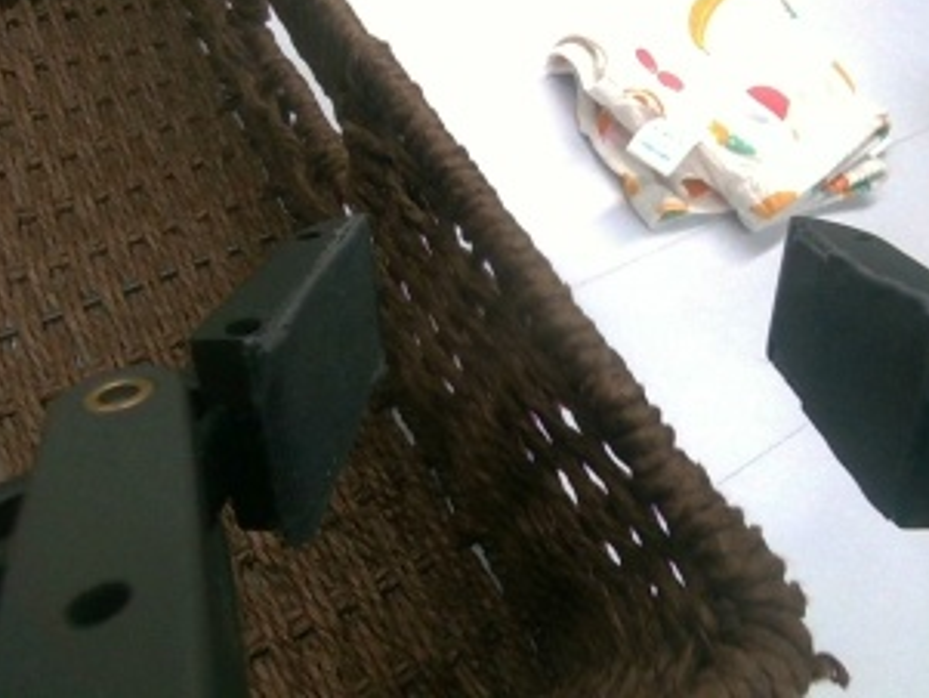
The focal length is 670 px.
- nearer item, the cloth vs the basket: basket
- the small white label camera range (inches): 11
